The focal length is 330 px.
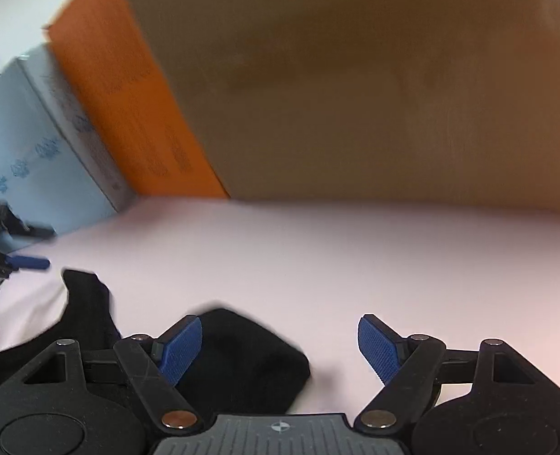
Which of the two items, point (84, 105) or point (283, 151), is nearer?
point (283, 151)

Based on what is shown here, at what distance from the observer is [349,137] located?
0.721ft

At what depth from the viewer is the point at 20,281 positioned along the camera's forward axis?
0.402 metres

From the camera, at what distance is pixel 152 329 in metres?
0.232

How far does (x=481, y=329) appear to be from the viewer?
150 mm

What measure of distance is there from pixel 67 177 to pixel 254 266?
0.315 metres

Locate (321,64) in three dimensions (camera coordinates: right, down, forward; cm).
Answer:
(2.6, -10.1, 18.9)

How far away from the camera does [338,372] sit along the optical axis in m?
0.163

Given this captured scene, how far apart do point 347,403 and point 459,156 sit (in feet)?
0.533

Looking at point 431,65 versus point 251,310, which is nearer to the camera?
point 431,65

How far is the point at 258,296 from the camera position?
0.222 m

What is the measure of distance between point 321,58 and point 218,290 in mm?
174

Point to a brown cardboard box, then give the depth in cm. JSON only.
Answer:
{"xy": [402, 72], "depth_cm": 17.0}

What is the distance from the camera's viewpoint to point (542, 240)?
0.556 ft

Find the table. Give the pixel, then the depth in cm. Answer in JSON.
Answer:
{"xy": [379, 263], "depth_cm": 20.8}

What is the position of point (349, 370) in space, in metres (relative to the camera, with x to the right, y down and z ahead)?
(0.037, 0.075, 0.162)

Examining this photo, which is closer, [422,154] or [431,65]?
[431,65]

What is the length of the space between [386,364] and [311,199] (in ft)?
0.644

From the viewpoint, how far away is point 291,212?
0.279 metres
